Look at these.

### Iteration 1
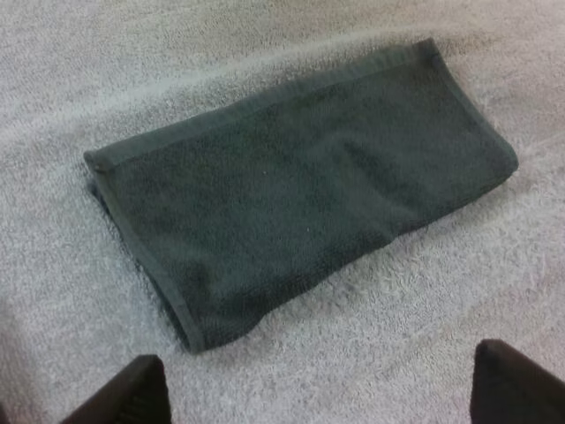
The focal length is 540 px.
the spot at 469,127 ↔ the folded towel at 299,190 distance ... 15 centimetres
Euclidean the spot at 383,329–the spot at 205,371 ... 11 centimetres
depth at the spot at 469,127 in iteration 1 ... 41 centimetres
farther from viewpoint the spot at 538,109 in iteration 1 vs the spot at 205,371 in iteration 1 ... the spot at 538,109 in iteration 1

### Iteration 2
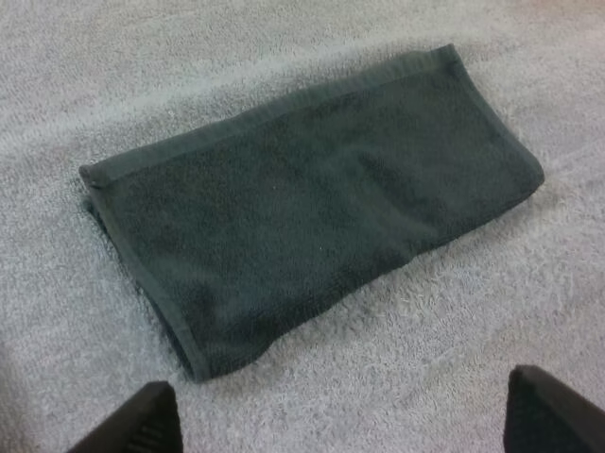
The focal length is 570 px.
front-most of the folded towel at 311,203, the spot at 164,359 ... the spot at 164,359
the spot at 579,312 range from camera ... 38 centimetres
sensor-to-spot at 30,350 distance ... 28 centimetres
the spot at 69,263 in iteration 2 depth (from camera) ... 30 centimetres

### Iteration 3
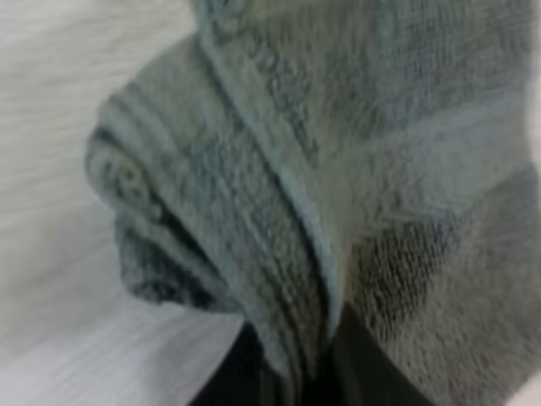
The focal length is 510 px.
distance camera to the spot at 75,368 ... 12 centimetres

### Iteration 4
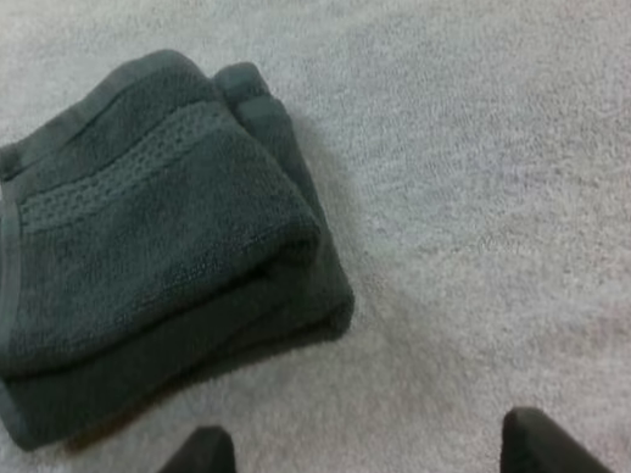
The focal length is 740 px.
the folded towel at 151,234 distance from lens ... 32 centimetres
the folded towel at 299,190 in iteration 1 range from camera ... 35 centimetres
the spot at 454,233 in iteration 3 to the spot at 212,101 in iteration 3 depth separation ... 4 centimetres
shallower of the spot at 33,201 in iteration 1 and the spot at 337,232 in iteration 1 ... the spot at 33,201 in iteration 1
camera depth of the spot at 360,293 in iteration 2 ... 34 centimetres
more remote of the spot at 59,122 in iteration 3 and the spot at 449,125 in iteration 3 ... the spot at 449,125 in iteration 3
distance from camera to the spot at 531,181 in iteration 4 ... 35 centimetres
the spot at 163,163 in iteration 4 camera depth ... 34 centimetres
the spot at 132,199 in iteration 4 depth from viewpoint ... 33 centimetres
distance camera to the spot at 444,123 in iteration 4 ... 38 centimetres
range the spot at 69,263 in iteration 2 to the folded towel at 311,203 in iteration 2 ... 14 centimetres
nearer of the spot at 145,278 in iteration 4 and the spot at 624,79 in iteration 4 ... the spot at 145,278 in iteration 4
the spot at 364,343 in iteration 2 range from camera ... 33 centimetres
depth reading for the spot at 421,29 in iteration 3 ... 12 centimetres
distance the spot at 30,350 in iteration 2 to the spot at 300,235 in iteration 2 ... 15 centimetres
